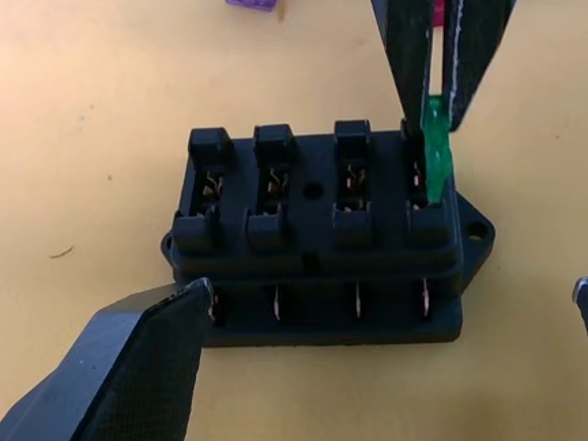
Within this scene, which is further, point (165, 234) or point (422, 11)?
point (165, 234)

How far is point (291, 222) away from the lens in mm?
118

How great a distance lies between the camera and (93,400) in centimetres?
6.3

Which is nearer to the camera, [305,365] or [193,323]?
[193,323]

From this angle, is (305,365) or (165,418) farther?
(305,365)

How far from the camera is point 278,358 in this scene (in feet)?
0.426

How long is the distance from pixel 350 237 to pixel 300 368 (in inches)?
1.50

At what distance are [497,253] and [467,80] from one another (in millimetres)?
55

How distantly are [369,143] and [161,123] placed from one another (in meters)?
0.082

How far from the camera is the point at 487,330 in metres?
0.124

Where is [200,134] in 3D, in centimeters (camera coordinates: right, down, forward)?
(-2.1, -2.0, 12.9)

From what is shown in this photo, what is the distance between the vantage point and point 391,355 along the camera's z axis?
0.410ft

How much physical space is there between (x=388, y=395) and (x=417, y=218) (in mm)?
43

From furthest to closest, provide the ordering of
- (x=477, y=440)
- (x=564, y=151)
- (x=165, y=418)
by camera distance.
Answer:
(x=564, y=151) > (x=477, y=440) > (x=165, y=418)

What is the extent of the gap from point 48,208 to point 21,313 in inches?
1.33

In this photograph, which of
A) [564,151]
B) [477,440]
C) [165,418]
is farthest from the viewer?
[564,151]

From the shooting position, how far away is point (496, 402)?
0.115m

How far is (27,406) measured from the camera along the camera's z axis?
64 mm

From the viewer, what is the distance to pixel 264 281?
12.0 cm

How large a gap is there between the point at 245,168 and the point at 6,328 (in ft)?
0.257

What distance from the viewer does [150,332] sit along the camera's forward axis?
0.076 m

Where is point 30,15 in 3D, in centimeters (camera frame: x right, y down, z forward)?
(-10.3, -8.0, 22.3)

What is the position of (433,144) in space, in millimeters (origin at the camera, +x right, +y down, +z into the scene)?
(27, -15, 104)
